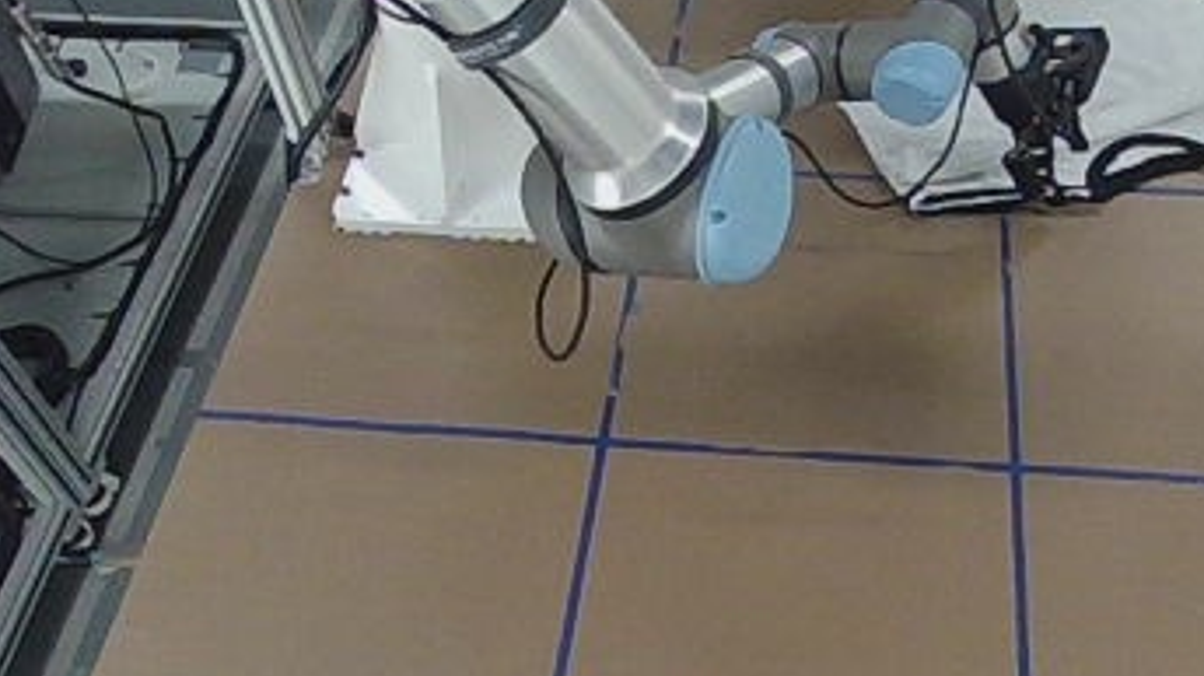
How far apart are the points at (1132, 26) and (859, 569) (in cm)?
87.9
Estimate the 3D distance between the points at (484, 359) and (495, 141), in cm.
27.4
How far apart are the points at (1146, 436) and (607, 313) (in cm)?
56.0
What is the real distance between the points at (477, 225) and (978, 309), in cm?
54.7
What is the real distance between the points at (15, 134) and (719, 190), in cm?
227.7
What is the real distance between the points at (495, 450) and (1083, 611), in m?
0.571
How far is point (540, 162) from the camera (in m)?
0.959
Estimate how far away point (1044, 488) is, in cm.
122.4
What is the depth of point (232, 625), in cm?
113.8
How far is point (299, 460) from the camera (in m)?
1.241
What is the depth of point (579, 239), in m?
0.942
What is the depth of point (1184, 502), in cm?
121.9
